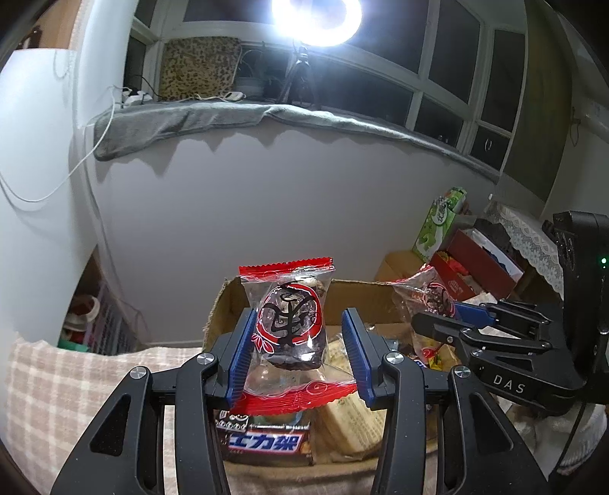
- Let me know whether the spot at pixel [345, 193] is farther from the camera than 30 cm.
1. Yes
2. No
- 1. Yes
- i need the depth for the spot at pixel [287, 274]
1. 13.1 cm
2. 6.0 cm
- 1. 13.1 cm
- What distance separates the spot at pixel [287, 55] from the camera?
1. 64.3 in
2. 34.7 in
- 2. 34.7 in
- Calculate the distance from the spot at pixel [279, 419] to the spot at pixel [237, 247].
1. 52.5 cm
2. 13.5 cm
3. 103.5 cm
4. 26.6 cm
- 1. 52.5 cm
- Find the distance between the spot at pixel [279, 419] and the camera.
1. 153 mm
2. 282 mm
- 1. 153 mm
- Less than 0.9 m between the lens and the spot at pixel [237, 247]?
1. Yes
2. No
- 1. Yes
